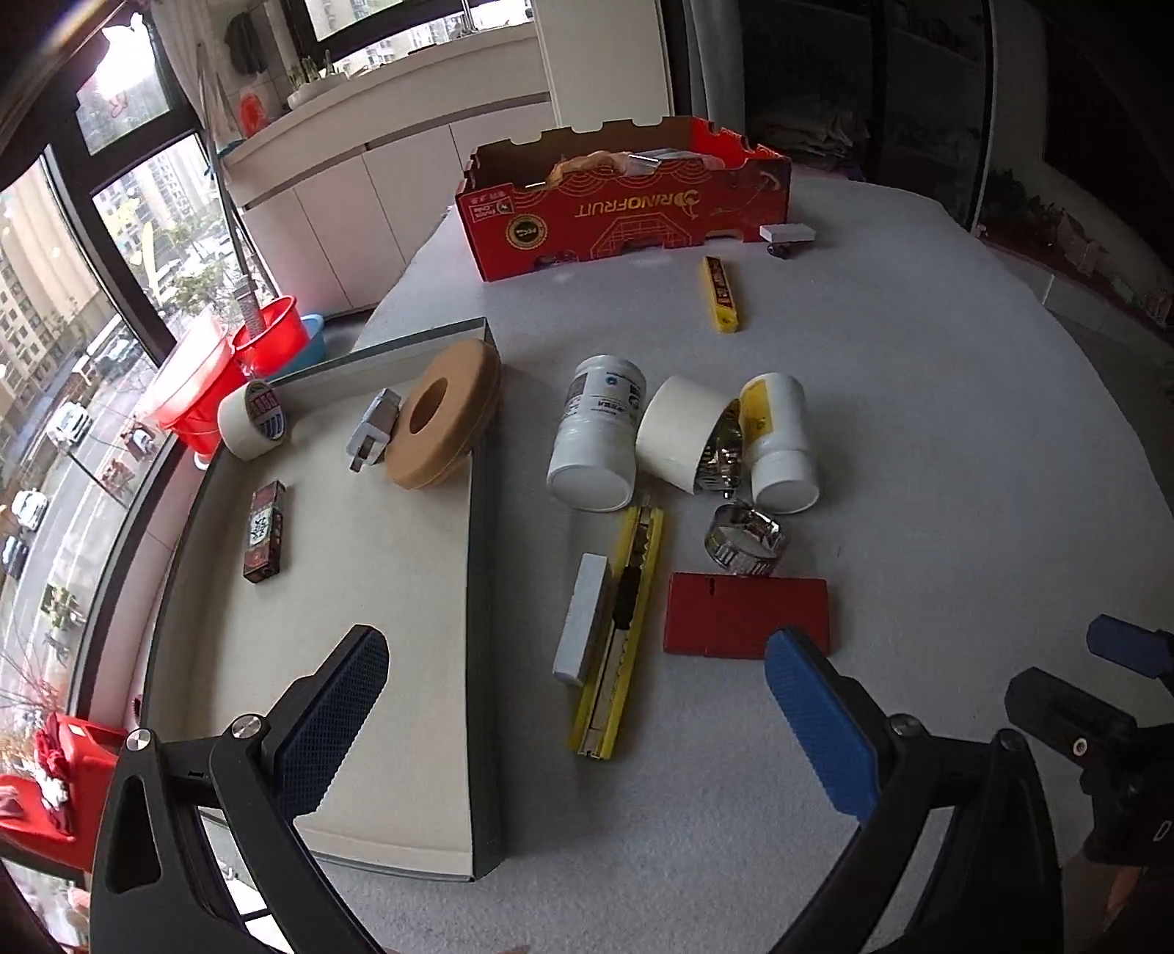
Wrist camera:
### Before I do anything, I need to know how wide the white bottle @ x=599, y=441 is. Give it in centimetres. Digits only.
3.5

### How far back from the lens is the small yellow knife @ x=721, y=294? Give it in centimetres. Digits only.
28.5

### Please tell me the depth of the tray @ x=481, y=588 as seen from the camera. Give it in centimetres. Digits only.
17.6

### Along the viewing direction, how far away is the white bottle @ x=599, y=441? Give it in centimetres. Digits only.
18.9

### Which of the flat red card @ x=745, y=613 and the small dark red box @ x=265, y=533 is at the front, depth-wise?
flat red card

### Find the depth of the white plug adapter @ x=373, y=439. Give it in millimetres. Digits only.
228

